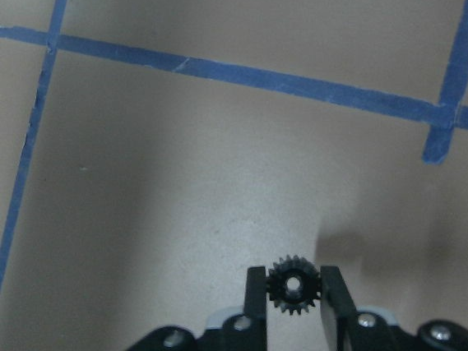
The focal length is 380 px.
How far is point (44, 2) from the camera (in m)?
0.26
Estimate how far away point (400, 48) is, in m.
0.18
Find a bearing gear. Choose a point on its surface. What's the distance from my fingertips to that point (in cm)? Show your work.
Where the fingertips would meet: at (293, 291), depth ≈ 16.0 cm
Bearing gear: at (293, 281), depth ≈ 16.2 cm
Forward = object depth - fingertip depth = 16.2 - 16.0 = 0.2 cm
Right of the fingertips ≈ 0.0 cm
Down from the fingertips ≈ -0.4 cm
Straight-line distance = √(forward² + right² + down²) = √(0.2² + 0.0² + (-0.4)²) = 0.4 cm
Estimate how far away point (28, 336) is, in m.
0.25
